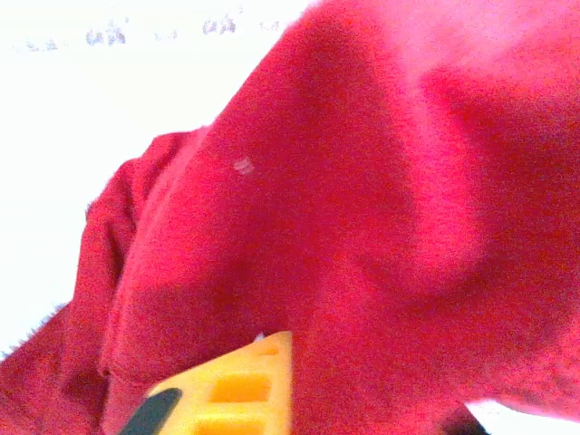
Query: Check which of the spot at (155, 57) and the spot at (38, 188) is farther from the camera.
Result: Farther: the spot at (155, 57)
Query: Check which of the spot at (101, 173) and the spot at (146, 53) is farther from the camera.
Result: Farther: the spot at (146, 53)
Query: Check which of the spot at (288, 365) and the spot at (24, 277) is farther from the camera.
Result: Farther: the spot at (24, 277)
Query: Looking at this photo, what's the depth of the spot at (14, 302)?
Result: That's 26.1 cm.
